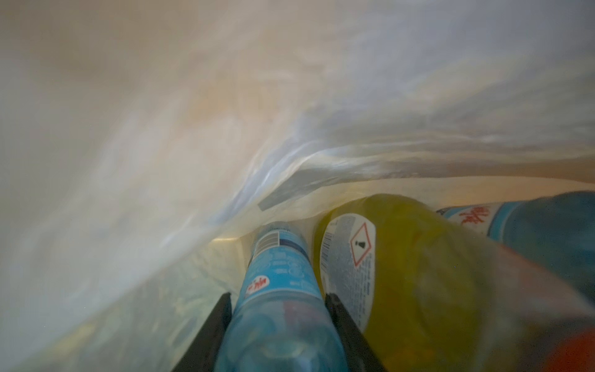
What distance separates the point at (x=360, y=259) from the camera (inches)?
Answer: I'd estimate 3.6 inches.
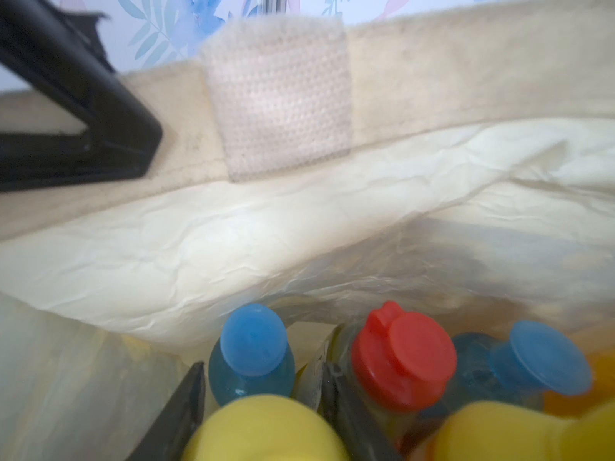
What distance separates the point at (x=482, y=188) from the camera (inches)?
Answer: I'd estimate 4.3 inches.
